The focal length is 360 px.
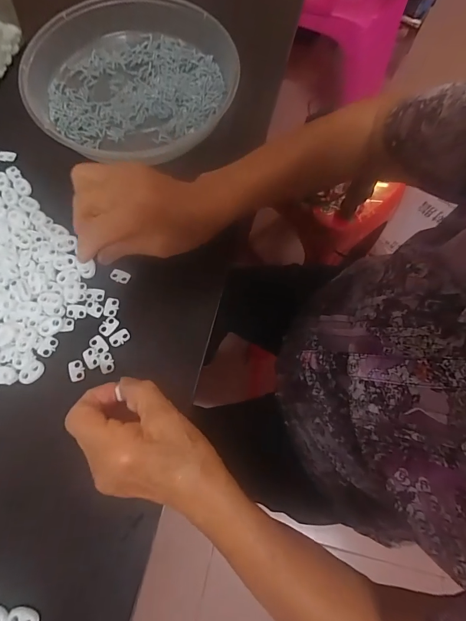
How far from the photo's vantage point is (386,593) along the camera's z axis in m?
0.303

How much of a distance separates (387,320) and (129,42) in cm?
45.1

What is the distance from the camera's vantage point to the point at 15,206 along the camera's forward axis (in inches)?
14.50

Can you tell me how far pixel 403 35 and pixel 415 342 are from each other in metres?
1.572

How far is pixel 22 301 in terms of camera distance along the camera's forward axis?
1.094 ft

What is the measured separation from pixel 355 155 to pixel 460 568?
330 mm

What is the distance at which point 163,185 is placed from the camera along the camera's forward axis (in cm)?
26.6

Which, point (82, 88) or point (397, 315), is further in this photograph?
point (82, 88)

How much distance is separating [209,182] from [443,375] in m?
0.236

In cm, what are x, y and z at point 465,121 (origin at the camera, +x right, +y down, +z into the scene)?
(16.7, -13.6, 25.7)

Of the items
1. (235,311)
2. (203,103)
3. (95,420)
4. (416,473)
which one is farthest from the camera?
(235,311)

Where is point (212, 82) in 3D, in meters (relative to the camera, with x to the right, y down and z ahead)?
(-0.024, -0.272, 0.424)

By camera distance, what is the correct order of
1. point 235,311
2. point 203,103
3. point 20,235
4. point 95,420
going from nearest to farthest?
point 95,420, point 20,235, point 203,103, point 235,311

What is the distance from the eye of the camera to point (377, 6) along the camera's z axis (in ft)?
3.582

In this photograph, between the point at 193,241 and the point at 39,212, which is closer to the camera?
the point at 193,241

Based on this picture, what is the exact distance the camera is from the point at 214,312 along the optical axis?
2.045 feet

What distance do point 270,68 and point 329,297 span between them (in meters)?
0.741

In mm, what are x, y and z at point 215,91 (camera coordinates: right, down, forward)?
(-21, -258, 420)

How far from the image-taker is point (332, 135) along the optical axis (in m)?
0.340

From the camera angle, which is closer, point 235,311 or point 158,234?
point 158,234

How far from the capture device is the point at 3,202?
0.367 metres

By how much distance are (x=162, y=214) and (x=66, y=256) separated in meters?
0.140

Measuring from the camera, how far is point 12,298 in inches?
13.13
